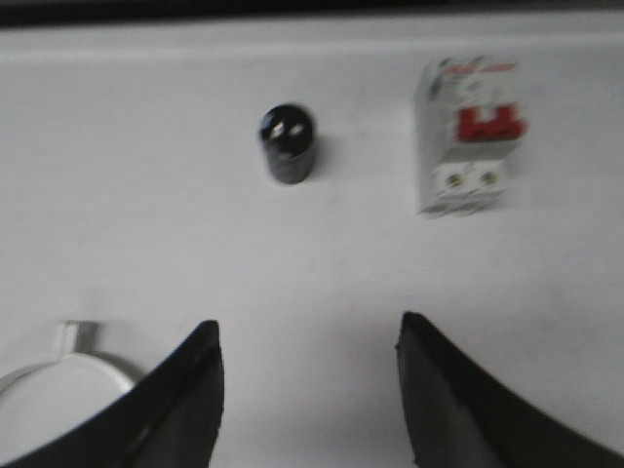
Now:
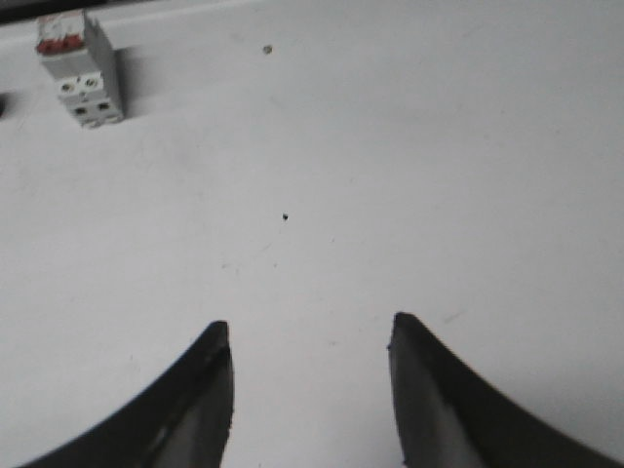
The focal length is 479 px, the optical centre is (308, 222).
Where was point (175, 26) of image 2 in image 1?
[540, 70]
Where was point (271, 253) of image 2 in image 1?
out of view
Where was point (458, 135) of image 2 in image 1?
out of view
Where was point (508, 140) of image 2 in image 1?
out of view
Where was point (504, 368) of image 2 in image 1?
out of view
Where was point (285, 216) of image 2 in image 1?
out of view
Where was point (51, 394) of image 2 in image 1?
out of view
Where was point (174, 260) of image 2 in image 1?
hidden
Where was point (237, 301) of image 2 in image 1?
out of view
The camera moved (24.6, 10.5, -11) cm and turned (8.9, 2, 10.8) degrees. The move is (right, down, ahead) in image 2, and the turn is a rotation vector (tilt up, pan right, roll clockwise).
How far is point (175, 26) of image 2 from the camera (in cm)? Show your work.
In image 1: (540, 70)
Lens distortion: small
Corrected for the turn = (540, 70) rotated by (-8.9, -2, -10.8) degrees = (487, 113)
Disparity in x = 487 − 175 = 312 px
Pixels from centre = 487 − 308 = 179 px
Depth = (focal length × move right − pixels from centre × move ahead) ÷ disparity = (479 × 24.6 − 179 × (-11)) ÷ 312 = (11783.4 − (-1969)) ÷ 312 = 13752.4 ÷ 312 = 44.1 cm
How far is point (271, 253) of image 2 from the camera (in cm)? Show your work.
In image 1: out of view, so can't triangulate
Depth ≈ 35.2 cm
